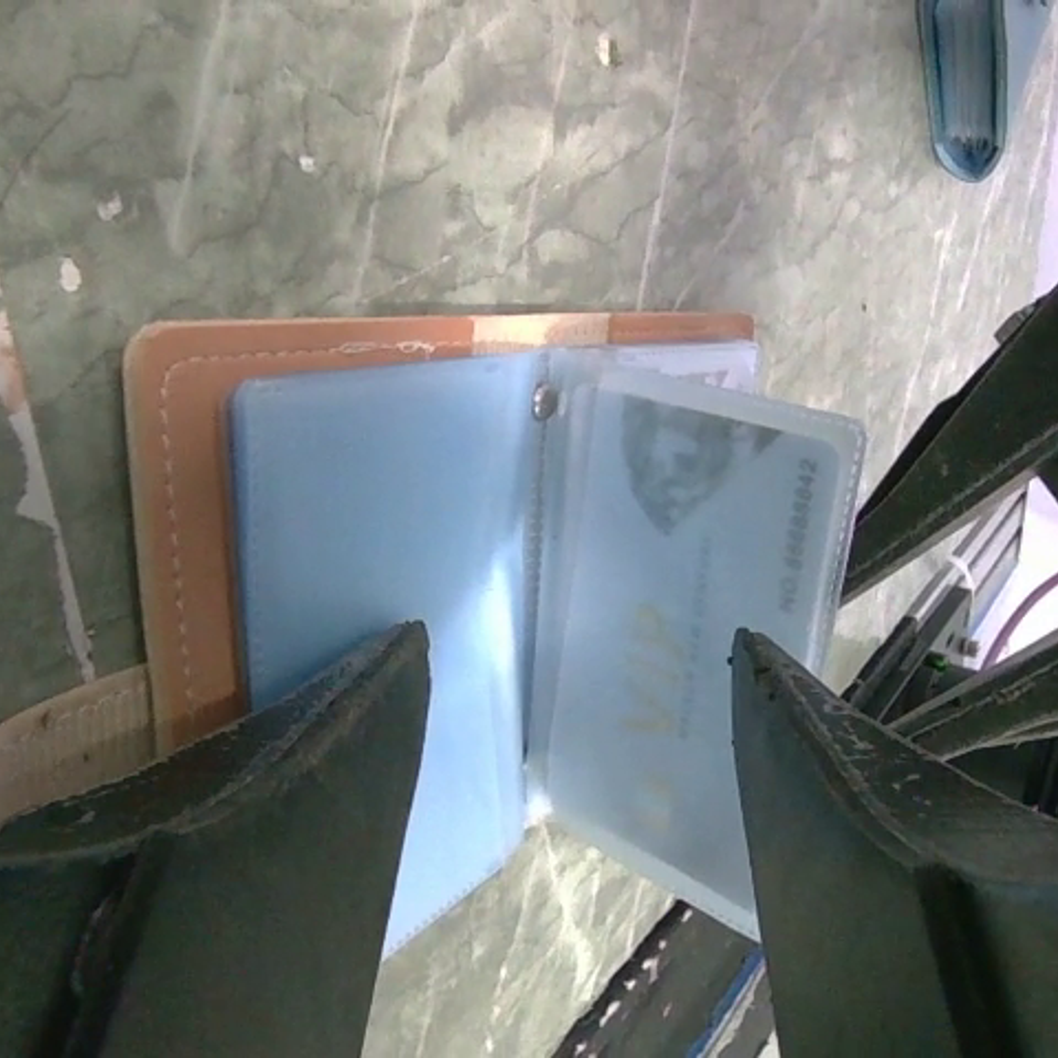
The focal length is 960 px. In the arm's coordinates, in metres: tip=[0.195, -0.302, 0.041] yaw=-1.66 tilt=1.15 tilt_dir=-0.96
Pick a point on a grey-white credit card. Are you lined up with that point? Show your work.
Grey-white credit card: pixel (710, 490)
Spot straight below the gripper: (456, 618)
Gap right in the picture ≈ 0.017 m
Gap up in the picture ≈ 0.024 m
Picture right, in the arm's axes = (cos(yaw), sin(yaw)) = (cos(-1.66), sin(-1.66)) = (-0.089, -0.996)
Picture up, in the arm's axes = (-sin(yaw), cos(yaw)) = (0.996, -0.089)
Move = gap right × picture right + gap up × picture up = 0.017 × (-0.089, -0.996) + 0.024 × (0.996, -0.089) = (0.022, -0.019) m
New position = tip + move = (0.195, -0.302) + (0.022, -0.019) = (0.217, -0.321) m
Length of the move = √(0.022² + (-0.019)²) = 0.029 m
Lined up (within 0.02 m)? 0.029 ≥ 0.02, so no
